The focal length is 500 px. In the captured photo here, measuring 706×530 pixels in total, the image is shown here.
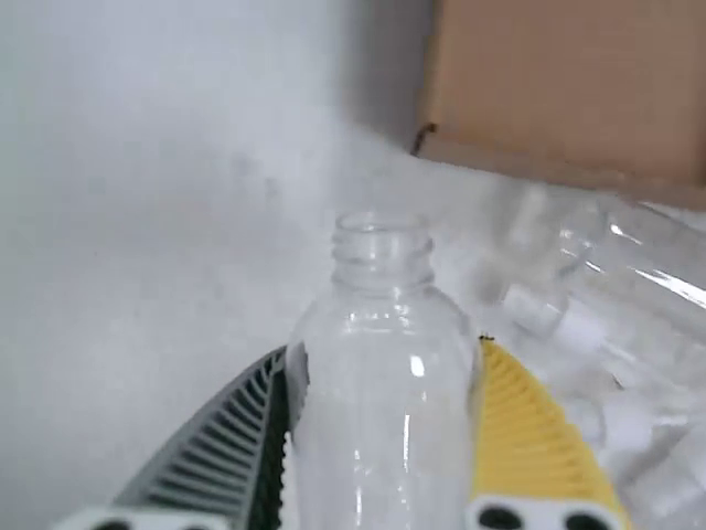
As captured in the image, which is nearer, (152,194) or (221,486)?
(221,486)

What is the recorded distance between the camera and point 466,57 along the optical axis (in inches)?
8.16

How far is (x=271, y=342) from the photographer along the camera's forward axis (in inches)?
8.46

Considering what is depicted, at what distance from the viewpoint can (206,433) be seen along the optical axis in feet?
0.305

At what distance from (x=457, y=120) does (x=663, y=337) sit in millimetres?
130

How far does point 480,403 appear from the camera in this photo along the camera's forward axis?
106mm

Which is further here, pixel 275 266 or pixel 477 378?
pixel 275 266

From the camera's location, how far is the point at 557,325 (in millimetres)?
215

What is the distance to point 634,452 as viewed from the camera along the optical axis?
21.7 centimetres

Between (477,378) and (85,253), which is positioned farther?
(85,253)

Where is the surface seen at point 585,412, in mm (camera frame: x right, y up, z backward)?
(100, -63, -217)

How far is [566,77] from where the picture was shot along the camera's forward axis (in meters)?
0.209

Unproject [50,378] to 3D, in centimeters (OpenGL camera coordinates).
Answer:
(-13.0, -4.8, -21.3)

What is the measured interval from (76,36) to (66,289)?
0.106m

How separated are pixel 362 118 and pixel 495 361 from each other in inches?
5.18

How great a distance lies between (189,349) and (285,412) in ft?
0.392

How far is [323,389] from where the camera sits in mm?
104
